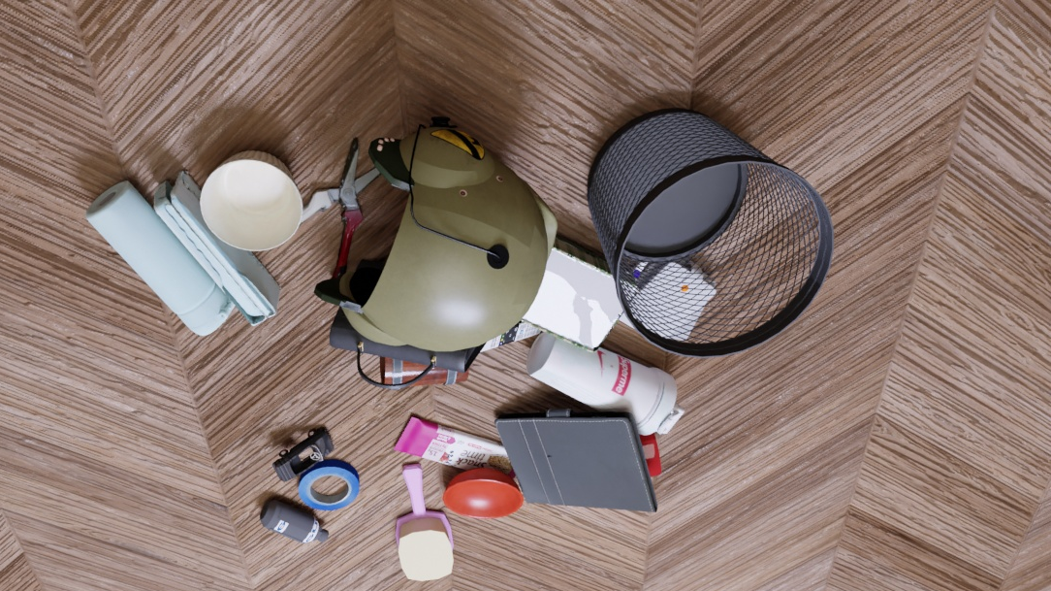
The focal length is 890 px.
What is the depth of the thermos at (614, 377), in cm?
122.0
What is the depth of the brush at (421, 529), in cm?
139.6
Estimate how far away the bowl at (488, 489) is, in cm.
135.1
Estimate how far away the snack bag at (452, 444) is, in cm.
132.8
